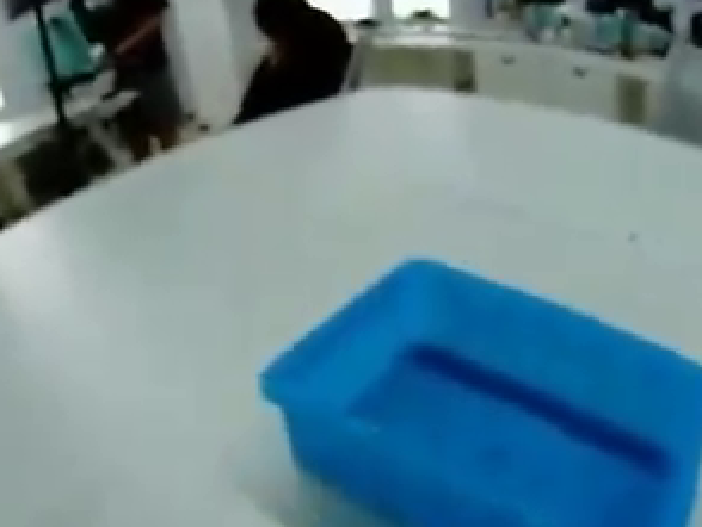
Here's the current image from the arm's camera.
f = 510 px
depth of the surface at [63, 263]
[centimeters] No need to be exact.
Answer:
46 centimetres
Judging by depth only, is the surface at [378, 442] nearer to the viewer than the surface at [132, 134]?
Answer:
Yes
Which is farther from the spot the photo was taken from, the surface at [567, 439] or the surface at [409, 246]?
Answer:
The surface at [409, 246]
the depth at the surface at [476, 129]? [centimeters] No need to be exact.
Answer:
76 centimetres
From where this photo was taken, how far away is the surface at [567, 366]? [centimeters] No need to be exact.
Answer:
23 centimetres
